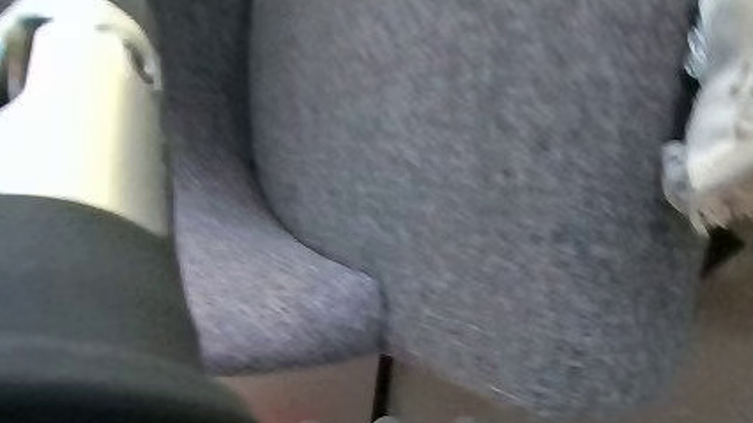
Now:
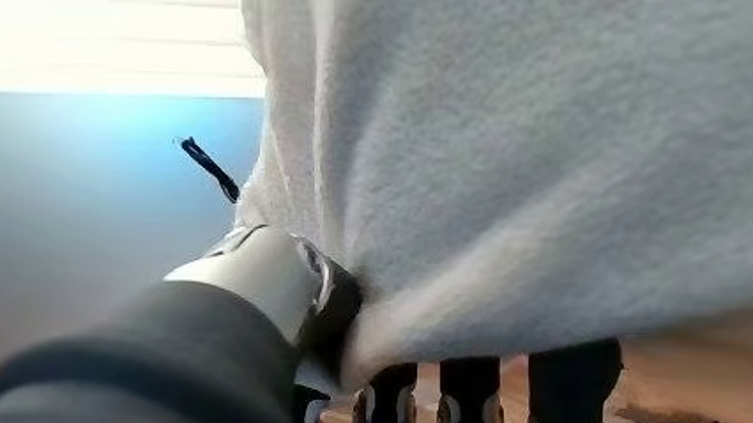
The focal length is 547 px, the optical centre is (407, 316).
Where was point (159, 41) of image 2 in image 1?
out of view
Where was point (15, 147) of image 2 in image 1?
out of view
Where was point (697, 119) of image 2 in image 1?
out of view
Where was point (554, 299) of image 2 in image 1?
out of view
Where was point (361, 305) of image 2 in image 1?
out of view
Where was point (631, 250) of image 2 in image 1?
out of view
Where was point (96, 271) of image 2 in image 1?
out of view
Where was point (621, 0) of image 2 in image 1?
out of view
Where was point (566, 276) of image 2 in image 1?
out of view
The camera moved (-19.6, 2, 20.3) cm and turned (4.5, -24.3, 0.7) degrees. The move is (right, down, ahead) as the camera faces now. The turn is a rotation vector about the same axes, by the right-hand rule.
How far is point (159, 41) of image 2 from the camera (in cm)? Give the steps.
Match in image 1: out of view, so can't triangulate
Depth ~ 115.3 cm
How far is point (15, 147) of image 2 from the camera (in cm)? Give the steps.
Match in image 1: out of view, so can't triangulate
Depth ~ 66.5 cm
